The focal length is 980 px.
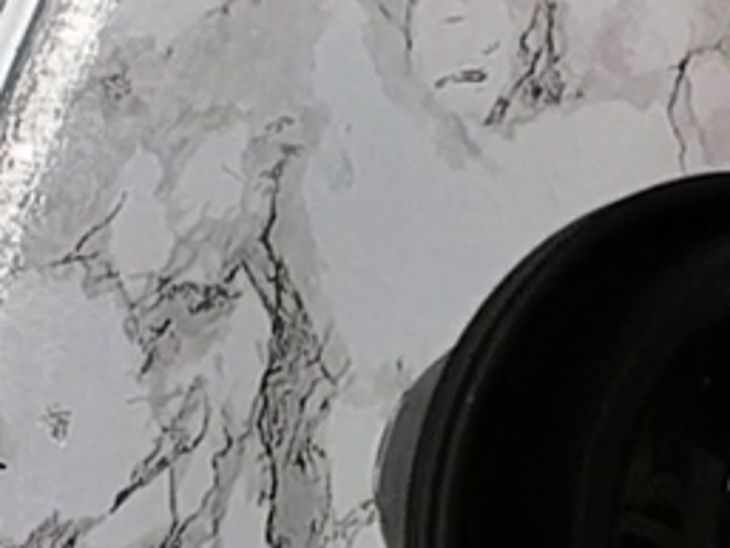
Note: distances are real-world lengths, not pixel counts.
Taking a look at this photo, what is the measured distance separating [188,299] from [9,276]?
0.041 meters

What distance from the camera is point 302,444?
0.694ft

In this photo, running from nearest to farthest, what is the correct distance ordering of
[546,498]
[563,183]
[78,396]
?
1. [546,498]
2. [78,396]
3. [563,183]

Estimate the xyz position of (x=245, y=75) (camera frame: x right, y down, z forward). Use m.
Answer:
(-0.028, -0.045, 0.221)

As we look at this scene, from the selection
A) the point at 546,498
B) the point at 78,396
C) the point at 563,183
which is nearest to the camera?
the point at 546,498

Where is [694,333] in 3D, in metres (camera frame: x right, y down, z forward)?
(0.032, 0.006, 0.093)

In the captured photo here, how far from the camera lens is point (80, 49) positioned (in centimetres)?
21.7

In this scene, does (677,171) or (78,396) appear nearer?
(78,396)

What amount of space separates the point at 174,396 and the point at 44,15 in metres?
0.093

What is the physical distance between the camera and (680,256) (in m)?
0.100

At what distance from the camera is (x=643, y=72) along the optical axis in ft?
0.773

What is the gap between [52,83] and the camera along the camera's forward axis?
215 millimetres

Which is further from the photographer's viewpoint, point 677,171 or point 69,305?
point 677,171

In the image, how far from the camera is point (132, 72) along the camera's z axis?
21.8 centimetres

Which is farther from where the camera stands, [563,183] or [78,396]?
[563,183]

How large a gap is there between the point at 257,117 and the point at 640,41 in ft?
0.320

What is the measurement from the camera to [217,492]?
208mm

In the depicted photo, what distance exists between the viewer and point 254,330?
0.700ft

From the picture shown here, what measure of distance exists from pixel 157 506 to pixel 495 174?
0.351 ft

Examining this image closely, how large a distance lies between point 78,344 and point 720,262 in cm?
15.1

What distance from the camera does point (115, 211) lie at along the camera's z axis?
213 mm

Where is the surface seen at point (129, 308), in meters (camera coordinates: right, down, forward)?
(-0.052, 0.007, 0.210)

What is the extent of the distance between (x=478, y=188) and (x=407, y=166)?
0.017m
